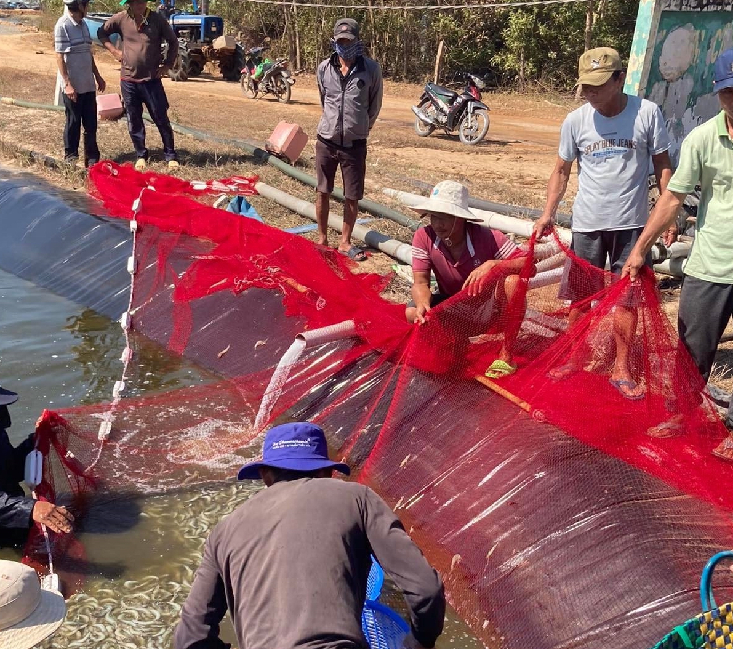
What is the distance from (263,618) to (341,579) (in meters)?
0.26

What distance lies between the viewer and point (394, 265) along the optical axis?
7973 mm

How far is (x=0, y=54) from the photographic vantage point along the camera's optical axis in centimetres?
2836

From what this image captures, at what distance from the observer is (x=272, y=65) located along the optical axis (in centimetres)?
1893

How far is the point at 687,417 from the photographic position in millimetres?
4375

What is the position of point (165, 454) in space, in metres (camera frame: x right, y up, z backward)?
(-1.18, -0.76, -5.23)

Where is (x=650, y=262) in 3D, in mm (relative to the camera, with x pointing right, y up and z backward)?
(1621, 355, -5247)

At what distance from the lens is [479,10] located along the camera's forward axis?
20.9 meters

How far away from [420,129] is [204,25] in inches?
405

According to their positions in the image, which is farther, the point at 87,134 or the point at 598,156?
the point at 87,134

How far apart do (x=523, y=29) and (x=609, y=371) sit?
1719cm

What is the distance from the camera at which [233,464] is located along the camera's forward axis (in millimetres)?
5241

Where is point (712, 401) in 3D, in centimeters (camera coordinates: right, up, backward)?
(178, -40, -472)

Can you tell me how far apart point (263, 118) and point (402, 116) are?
302cm

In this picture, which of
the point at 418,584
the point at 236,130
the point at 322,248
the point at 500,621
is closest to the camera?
the point at 418,584

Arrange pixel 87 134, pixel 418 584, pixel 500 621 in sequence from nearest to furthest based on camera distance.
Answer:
pixel 418 584 → pixel 500 621 → pixel 87 134

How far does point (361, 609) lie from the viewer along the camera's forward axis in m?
2.67

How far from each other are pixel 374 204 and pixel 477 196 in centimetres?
150

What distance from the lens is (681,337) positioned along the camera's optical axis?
4.74m

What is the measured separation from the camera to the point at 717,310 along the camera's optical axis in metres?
4.55

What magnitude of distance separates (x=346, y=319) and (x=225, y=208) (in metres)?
3.58

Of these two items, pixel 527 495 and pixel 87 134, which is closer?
pixel 527 495
